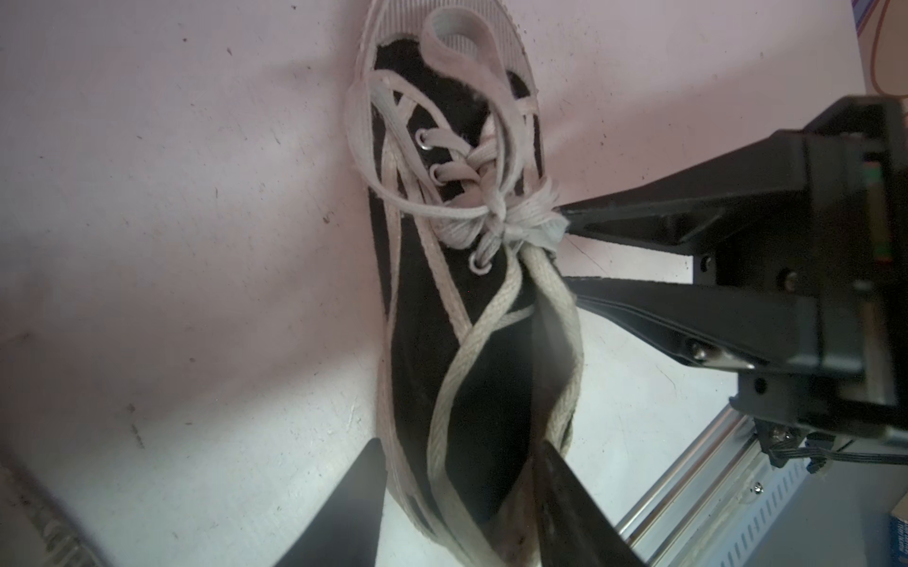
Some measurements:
- How far does the TCP still need to travel forward to reach the level of the white shoelace @ column 512, row 219?
- about 4.6 centimeters
- Estimate depth: the shoe @ column 515, row 313.
- about 12.5 centimeters
- What lateral correction lines the TCP up with the white shoelace @ column 512, row 219?
- right 2.0 centimeters
- What lateral offset separates the shoe @ column 515, row 313 from the gripper's fingertips?
- right 2.4 centimeters
